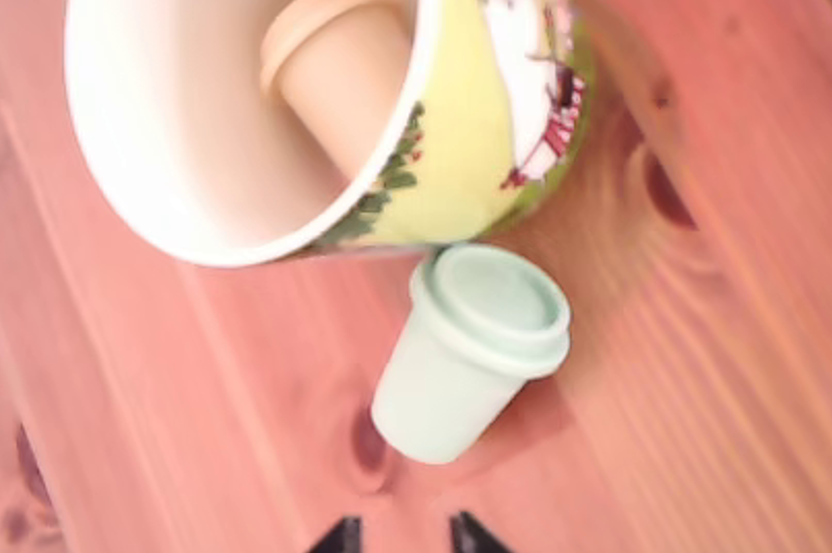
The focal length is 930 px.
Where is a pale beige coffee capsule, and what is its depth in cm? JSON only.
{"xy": [333, 52], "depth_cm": 20.0}
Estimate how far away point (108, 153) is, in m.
0.184
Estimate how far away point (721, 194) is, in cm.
19.3
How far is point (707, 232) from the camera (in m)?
0.195
